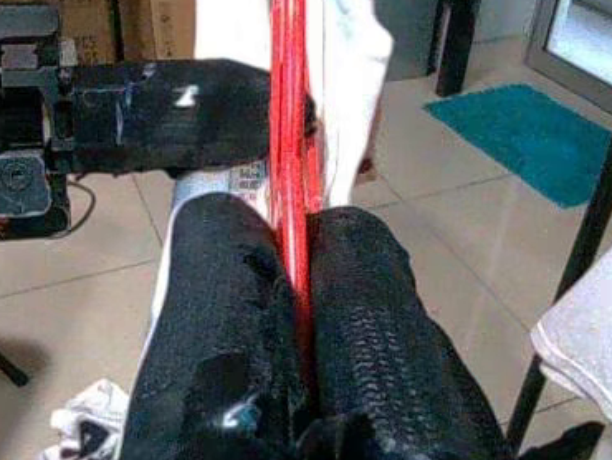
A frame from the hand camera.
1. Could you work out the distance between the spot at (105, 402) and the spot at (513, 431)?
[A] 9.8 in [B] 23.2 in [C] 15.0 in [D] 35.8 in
[B]
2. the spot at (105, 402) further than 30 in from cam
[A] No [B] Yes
[B]
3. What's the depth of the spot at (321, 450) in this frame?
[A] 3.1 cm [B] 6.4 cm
[B]
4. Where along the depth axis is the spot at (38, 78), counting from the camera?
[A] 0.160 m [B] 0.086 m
[A]
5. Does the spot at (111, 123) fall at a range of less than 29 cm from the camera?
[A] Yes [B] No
[A]
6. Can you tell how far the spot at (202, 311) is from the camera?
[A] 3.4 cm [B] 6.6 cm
[B]
